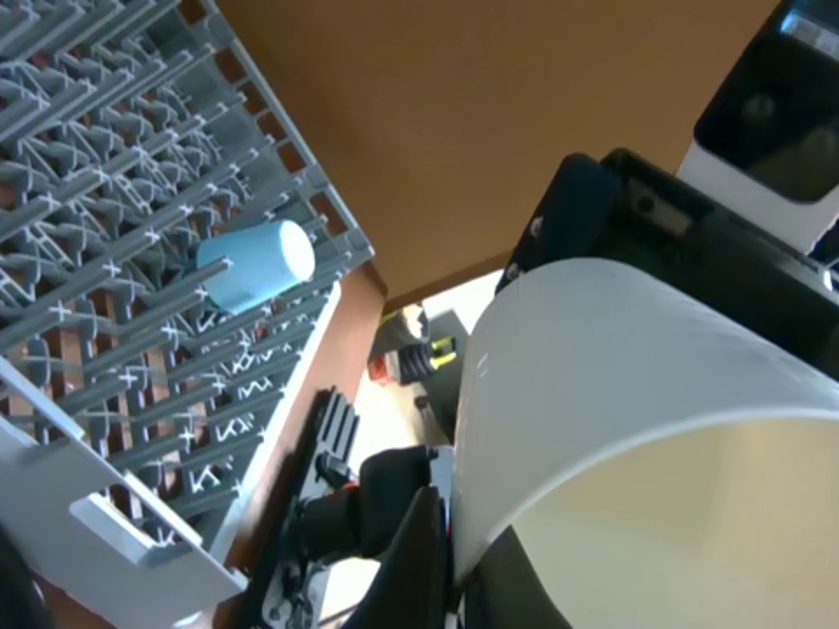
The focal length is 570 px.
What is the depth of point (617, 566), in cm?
13.1
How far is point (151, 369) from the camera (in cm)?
45.8
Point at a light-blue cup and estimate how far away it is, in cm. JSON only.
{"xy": [270, 250], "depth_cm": 50.8}
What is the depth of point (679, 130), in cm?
77.4
